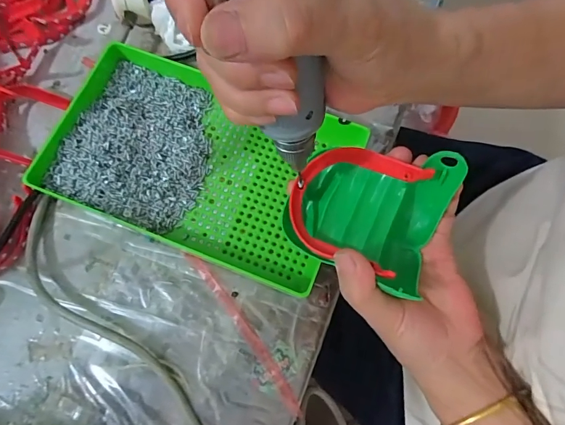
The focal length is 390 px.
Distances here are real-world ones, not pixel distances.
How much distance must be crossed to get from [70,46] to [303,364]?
376 millimetres

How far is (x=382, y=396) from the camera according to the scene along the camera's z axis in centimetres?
42.0

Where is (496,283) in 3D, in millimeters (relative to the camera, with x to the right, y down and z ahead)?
(159, 53, 293)

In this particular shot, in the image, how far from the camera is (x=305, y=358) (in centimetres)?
30.8

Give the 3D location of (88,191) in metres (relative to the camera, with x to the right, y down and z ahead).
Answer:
(-0.154, -0.017, 0.314)

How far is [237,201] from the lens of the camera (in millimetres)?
329

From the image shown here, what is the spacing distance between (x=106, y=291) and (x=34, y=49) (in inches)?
9.93

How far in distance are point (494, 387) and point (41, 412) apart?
315 mm

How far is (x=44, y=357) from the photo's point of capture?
0.996 ft

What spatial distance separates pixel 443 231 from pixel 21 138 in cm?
37.5

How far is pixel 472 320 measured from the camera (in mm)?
258

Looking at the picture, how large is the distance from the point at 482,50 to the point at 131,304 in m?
0.29

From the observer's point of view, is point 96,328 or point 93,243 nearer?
point 96,328

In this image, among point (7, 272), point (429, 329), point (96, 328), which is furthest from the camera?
point (7, 272)

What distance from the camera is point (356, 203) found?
26.2cm

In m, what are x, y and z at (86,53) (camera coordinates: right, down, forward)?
(-0.195, -0.158, 0.393)

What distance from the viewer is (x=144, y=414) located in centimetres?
29.0

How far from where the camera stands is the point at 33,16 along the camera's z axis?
378mm

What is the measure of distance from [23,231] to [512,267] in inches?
15.15

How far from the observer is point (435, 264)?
269 millimetres

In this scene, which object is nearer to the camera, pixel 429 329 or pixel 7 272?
pixel 429 329

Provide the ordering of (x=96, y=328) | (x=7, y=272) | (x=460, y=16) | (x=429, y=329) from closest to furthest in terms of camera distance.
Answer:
(x=460, y=16) → (x=429, y=329) → (x=96, y=328) → (x=7, y=272)

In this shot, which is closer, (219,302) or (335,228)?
(335,228)
